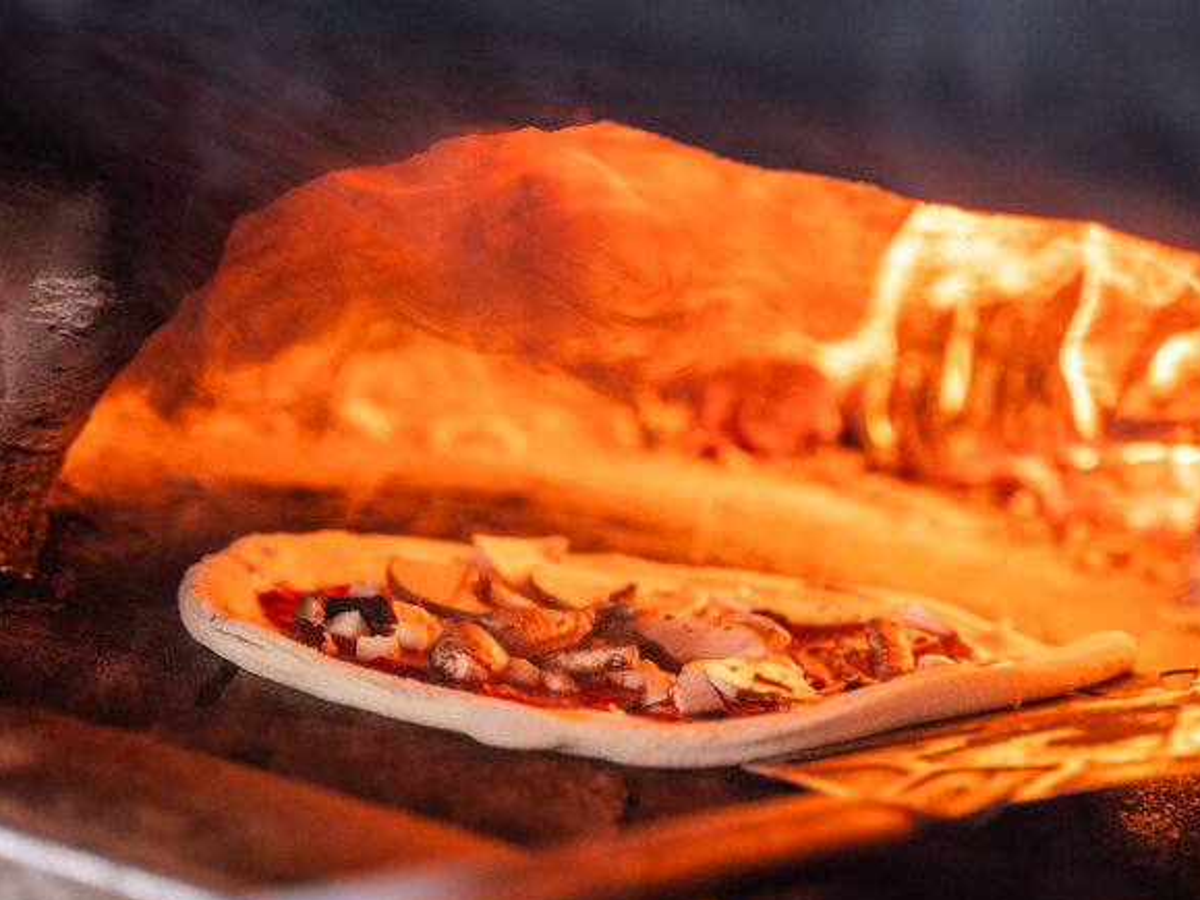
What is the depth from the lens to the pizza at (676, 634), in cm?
121.8
